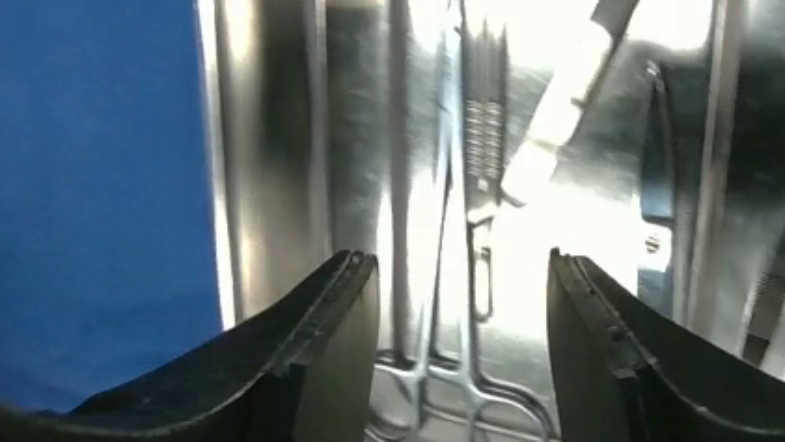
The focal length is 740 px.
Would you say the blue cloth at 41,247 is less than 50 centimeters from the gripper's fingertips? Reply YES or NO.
YES

